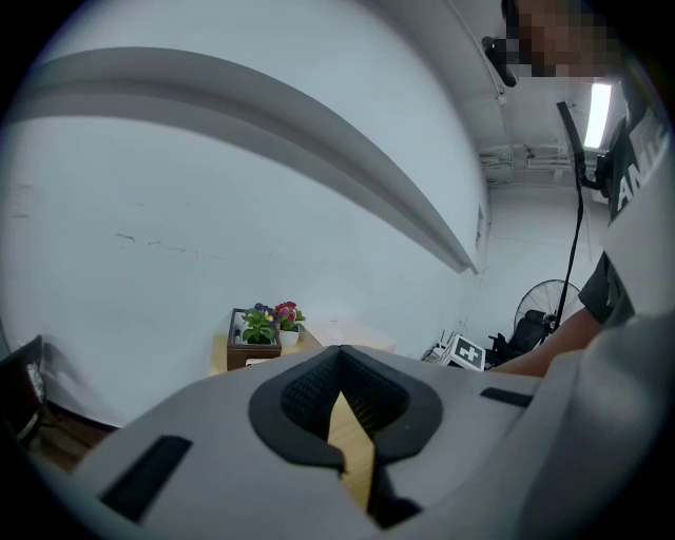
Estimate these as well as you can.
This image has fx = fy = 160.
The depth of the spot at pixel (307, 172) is 19.7 in.
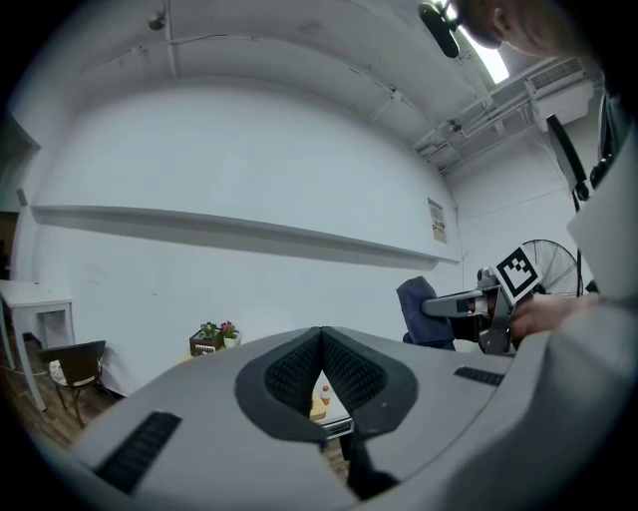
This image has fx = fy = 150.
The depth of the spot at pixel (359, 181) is 44.5 in.
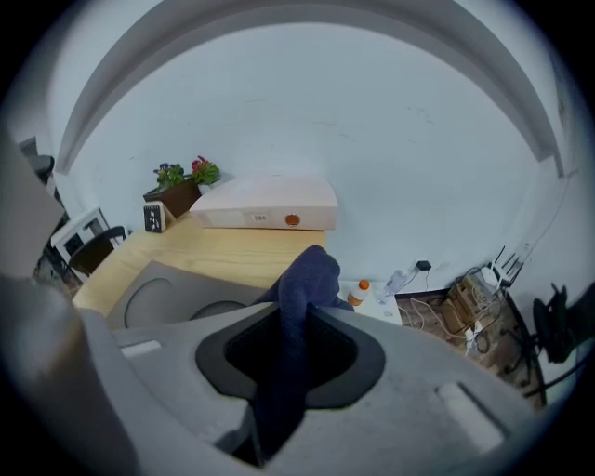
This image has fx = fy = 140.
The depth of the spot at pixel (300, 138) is 15.0 in.
